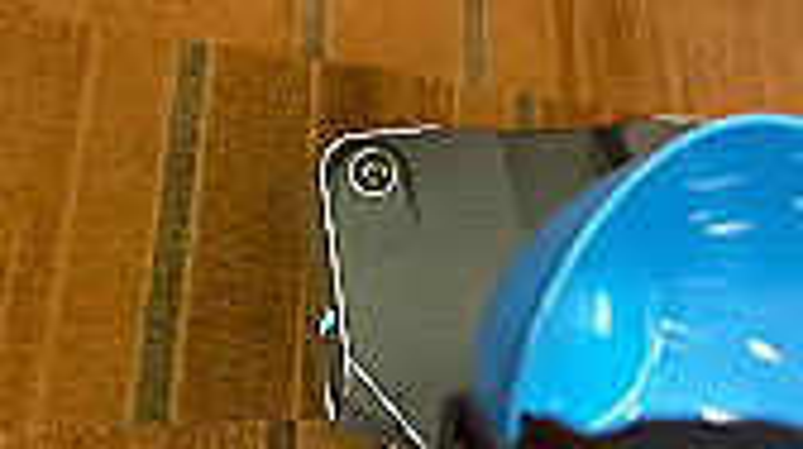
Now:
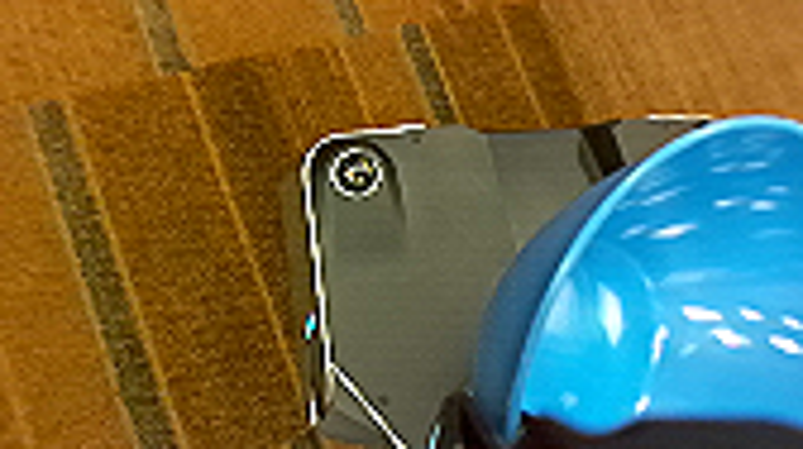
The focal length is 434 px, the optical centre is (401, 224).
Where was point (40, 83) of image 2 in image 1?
[199, 26]
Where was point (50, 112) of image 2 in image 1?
[195, 50]
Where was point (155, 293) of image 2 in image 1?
[212, 236]
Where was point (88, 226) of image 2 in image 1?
[182, 157]
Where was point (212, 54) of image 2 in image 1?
[345, 55]
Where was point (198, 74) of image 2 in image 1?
[327, 66]
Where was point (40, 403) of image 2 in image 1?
[76, 291]
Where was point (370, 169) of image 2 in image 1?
moved
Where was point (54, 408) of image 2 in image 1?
[86, 300]
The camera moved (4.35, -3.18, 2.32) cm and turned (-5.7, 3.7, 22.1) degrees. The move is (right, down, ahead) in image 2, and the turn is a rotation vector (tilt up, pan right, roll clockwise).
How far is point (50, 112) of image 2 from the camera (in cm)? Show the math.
Same point in image 1: (195, 50)
Lens distortion: small
Corrected for the turn = (195, 50) rotated by (5.7, -3.7, -22.1) degrees = (88, 96)
Disparity in x = 88 - 50 = 38 px
Pixels from centre = 88 - 401 = -313 px
Depth = (focal length * move right - pixels from centre * move ahead) / disparity = (434 * 4.35 - (-313) * 2.32) / 38 = (1887.9 - (-726.16)) / 38 = 2614.06 / 38 = 68.8 cm
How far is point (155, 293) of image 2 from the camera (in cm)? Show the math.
Same point in image 1: (212, 236)
Lens distortion: small
Corrected for the turn = (212, 236) rotated by (5.7, -3.7, -22.1) degrees = (190, 271)
Disparity in x = 190 - 155 = 35 px
Pixels from centre = 190 - 401 = -211 px
Depth = (focal length * move right - pixels from centre * move ahead) / disparity = (434 * 4.35 - (-211) * 2.32) / 35 = (1887.9 - (-489.52)) / 35 = 2377.42 / 35 = 67.9 cm
